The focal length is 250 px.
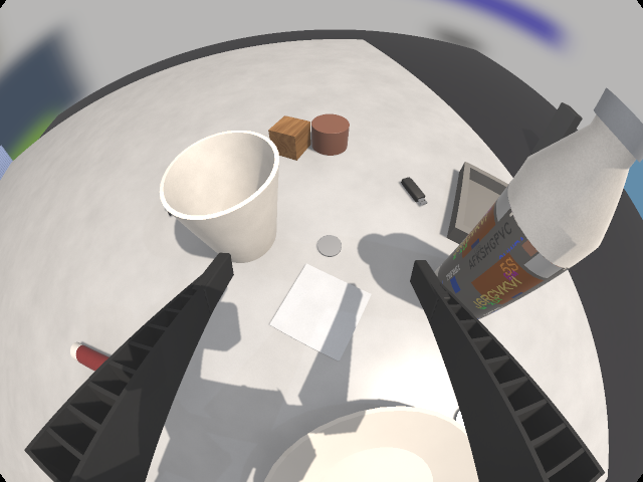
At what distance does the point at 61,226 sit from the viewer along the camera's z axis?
21.9 cm

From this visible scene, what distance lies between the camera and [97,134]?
343mm

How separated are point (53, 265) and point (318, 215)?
0.361m

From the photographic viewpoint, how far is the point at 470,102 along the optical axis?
5.824 feet

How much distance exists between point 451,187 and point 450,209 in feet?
0.114

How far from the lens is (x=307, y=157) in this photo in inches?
10.50

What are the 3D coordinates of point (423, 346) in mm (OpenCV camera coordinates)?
(77, 80, 165)

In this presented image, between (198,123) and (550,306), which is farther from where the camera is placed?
(198,123)

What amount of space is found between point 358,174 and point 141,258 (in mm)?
241

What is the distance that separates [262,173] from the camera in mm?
185

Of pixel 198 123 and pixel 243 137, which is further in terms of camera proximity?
pixel 198 123

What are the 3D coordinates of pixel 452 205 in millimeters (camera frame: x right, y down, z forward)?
(139, -38, 235)

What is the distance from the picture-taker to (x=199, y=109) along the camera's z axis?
0.338 meters

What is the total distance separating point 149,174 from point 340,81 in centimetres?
34.9

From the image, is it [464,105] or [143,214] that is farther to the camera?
[464,105]

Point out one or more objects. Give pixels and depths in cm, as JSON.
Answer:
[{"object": "tile", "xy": [322, 311], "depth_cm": 17.7}, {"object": "cup", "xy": [221, 187], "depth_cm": 19.8}, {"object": "coin", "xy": [329, 246], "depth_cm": 20.6}, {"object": "bottle", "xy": [547, 213], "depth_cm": 7.1}, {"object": "plug", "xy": [414, 190], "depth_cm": 23.4}, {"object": "cylinder", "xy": [330, 134], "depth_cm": 24.2}]

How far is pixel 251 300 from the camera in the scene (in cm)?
18.3

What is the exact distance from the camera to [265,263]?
0.655 ft
